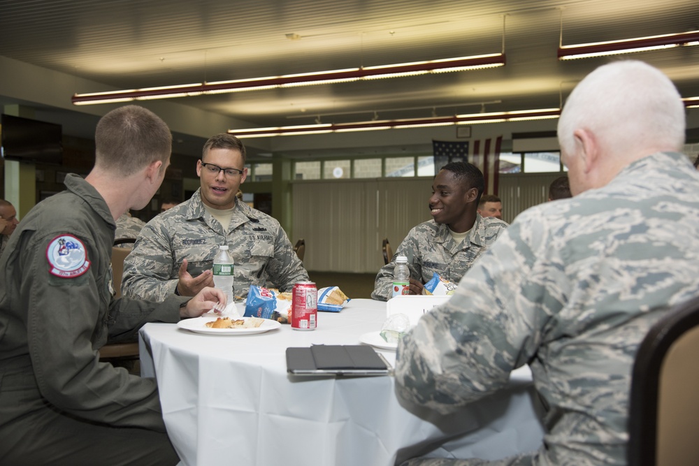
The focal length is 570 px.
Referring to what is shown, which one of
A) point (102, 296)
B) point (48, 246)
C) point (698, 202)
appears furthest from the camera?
point (102, 296)

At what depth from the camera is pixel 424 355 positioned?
3.60 feet

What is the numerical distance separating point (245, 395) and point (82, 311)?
0.46 metres

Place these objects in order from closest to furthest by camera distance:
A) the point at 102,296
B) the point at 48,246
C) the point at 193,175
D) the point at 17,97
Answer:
the point at 48,246 → the point at 102,296 → the point at 17,97 → the point at 193,175

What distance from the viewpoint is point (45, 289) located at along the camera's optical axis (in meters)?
1.39

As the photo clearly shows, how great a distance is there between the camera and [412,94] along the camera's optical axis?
1123 cm

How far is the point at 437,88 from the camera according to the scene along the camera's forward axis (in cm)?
1071

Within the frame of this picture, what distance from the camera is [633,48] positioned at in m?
6.41

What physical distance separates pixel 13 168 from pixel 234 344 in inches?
400

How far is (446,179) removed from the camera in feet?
10.8

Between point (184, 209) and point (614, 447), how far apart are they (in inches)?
96.7

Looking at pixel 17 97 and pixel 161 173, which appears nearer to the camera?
pixel 161 173

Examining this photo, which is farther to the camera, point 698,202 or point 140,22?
point 140,22

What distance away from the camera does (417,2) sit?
684cm

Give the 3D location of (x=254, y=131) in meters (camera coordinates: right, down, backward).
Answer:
(-2.07, -2.22, -12.37)

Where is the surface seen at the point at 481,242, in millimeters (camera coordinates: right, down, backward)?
(772, 57, -3297)

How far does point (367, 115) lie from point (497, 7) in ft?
20.9

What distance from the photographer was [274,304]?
2082 millimetres

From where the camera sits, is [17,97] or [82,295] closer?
[82,295]

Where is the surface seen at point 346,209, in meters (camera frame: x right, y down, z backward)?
(-0.09, -0.69, -17.03)

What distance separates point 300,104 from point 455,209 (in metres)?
9.23

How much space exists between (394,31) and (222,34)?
2.43 m

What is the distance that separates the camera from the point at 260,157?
17062mm
